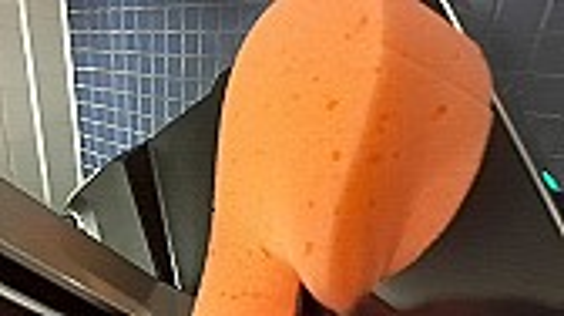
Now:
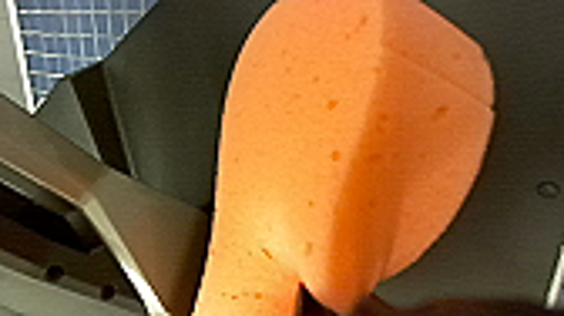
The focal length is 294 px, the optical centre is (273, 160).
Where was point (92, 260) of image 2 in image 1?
out of view
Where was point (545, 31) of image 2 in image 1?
[520, 216]
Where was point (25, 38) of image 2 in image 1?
[77, 90]
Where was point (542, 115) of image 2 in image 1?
[520, 282]
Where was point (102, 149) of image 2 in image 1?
[144, 224]
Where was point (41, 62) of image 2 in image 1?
[89, 111]
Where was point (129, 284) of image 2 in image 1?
out of view
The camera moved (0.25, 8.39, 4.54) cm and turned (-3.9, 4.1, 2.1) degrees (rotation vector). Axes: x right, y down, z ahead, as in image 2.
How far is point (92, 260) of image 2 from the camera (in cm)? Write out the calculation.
Same point in image 1: out of view, so can't triangulate
Estimated depth ≈ 17.4 cm
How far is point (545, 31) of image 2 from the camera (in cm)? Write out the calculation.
Same point in image 1: (520, 216)
Lens distortion: small
Corrected for the turn = (520, 216) rotated by (3.9, -4.1, -2.1) degrees = (485, 185)
Shift in y = 185 - 31 = 154 px
Pixels from centre = 185 - 160 = 25 px
Depth = (focal length * move down - pixels from centre * move ahead) / shift = (294 * 8.39 - 25 * 4.54) / 154 = (2466.66 - 113.5) / 154 = 2353.16 / 154 = 15.3 cm
